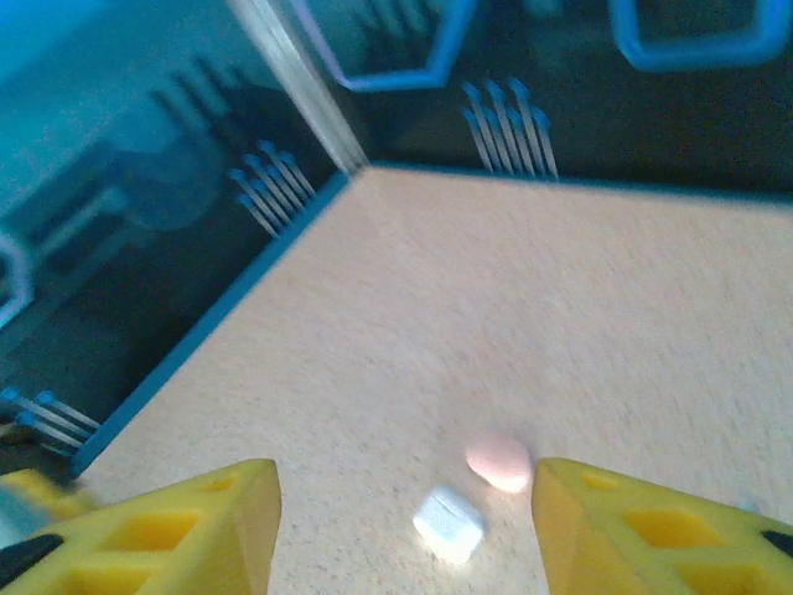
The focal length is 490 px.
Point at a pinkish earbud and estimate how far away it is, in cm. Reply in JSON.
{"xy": [499, 464], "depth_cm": 40.4}
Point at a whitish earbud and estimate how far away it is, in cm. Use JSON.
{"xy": [449, 523], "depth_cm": 39.5}
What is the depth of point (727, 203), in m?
0.50
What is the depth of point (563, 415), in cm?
43.3
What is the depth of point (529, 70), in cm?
55.8
